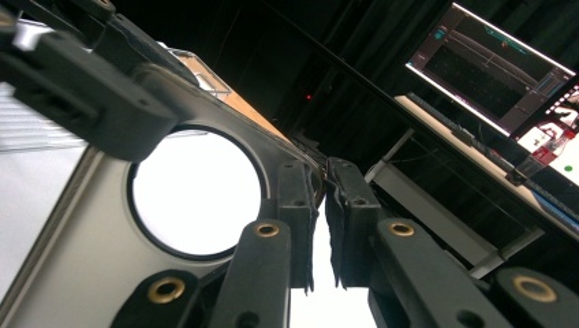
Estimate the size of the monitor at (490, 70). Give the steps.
Real span ≈ 61.3 cm
Edges: (431, 30), (543, 106)
Span in the image = √((543 − 431)² + (106 − 30)²) = 135 px
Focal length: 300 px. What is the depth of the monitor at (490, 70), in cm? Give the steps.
Depth = focal length × real span ÷ span in the image = 300 × 61.3 ÷ 135 = 136.2 cm
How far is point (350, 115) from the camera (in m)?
2.150
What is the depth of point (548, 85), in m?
1.306
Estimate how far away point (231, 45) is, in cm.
166.0
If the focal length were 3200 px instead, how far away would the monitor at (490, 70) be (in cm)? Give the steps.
Depth = focal length × real span ÷ span in the image = 3200 × 61.3 ÷ 135 = 1453.0 cm
